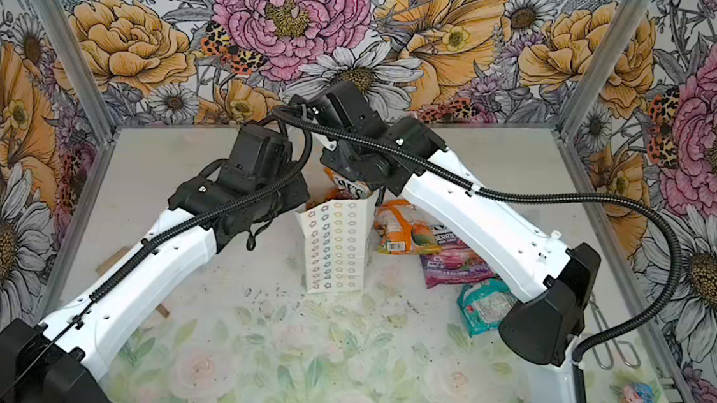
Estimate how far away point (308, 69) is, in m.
1.136
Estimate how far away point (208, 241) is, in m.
0.528
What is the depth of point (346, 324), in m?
0.911
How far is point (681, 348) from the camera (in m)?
0.898
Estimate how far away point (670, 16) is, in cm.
92.4
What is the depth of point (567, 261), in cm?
49.9
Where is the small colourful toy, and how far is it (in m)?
(638, 397), 0.774 m
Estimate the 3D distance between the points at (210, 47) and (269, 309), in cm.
58.8
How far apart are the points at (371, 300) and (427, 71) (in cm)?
55.5
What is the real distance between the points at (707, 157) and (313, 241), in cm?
69.8
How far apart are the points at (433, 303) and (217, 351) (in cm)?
41.6
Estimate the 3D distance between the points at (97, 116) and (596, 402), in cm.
121.5
